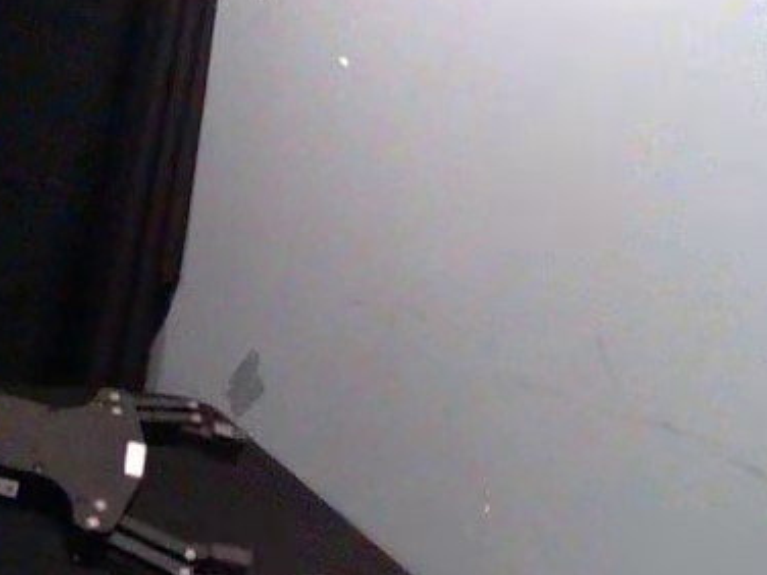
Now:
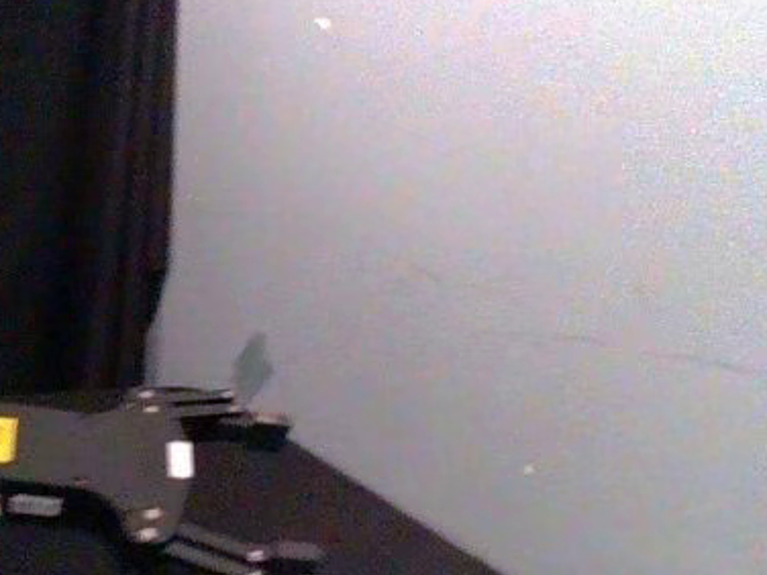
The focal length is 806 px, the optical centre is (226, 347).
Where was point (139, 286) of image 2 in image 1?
[149, 296]
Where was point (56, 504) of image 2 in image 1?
[13, 486]
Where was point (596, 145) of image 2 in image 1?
[572, 207]
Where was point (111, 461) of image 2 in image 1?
[67, 452]
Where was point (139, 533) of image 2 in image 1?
[86, 521]
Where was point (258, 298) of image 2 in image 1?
[256, 319]
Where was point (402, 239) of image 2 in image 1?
[392, 277]
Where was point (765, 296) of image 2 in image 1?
[707, 365]
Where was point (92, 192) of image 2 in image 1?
[114, 202]
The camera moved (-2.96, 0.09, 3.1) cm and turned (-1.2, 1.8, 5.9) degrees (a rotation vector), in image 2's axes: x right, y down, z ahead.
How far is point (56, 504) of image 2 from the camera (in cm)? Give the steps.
Match in image 1: (13, 486)
Lens distortion: small
Corrected for the turn = (13, 486) rotated by (1.2, -1.8, -5.9) degrees = (1, 492)
Disparity in x = 1 - 56 = -55 px
Pixels from centre = 1 - 226 = -225 px
Depth = (focal length · move right - pixels from centre · move ahead) / disparity = (806 · (-2.96) - (-225) · 3.1) / (-55) = (-2385.76 - (-697.5)) / (-55) = -1688.26 / (-55) = 30.7 cm
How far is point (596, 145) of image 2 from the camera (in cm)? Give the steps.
Match in image 1: (572, 207)
Lens distortion: small
Corrected for the turn = (572, 207) rotated by (1.2, -1.8, -5.9) degrees = (527, 158)
Disparity in x = 527 - 596 = -69 px
Pixels from centre = 527 - 226 = 301 px
Depth = (focal length · move right - pixels from centre · move ahead) / disparity = (806 · (-2.96) - 301 · 3.1) / (-69) = (-2385.76 - 933.1) / (-69) = -3318.86 / (-69) = 48.1 cm
